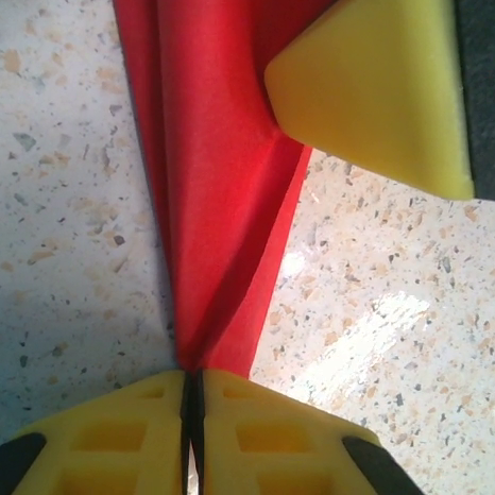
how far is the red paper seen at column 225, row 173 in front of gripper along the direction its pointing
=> 1.6 cm
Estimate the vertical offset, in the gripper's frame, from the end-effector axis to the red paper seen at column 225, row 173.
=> up: 4.6 cm
